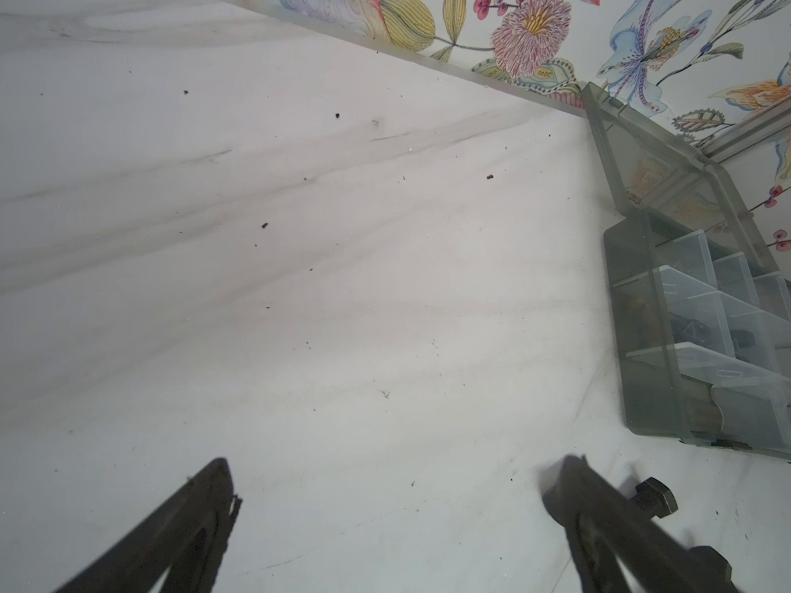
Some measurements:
**Question:** what's the side-to-side gap from the fingers to the black screw at pixel (x=652, y=500)
**Answer:** 19.2 centimetres right

**Question:** Along the line the hand is pointing, how far ahead of the fingertips does the black screw at pixel (x=652, y=500) lie?
**Answer:** 9.3 centimetres

**Question:** camera view, up or down, to get the fingers pointed at the black screw at pixel (x=652, y=500)
**Answer:** down

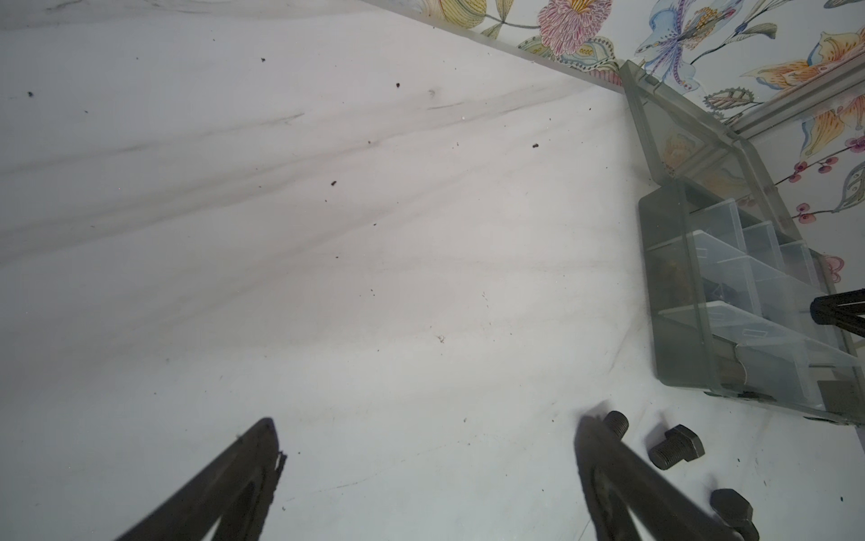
**Question:** what's the side-to-side gap from the fingers to the screws at pixel (x=676, y=445)
**Answer:** 20.5 centimetres right

**Question:** Along the line the hand is pointing, how far ahead of the fingertips does the screws at pixel (x=676, y=445) lie?
**Answer:** 9.7 centimetres

**Question:** camera view, up or down, to get the fingers pointed at the screws at pixel (x=676, y=445)
**Answer:** down

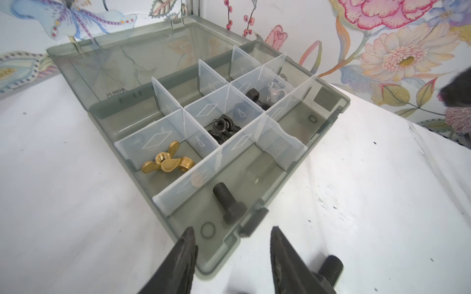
**Question:** what's the side-to-side gap from the fingers to the black screw at pixel (x=228, y=204)
**Answer:** 0.6 centimetres left

**Question:** Along the line the hand is pointing, how far ahead of the fingertips does the black screw at pixel (x=228, y=204) lie?
**Answer:** 6.6 centimetres

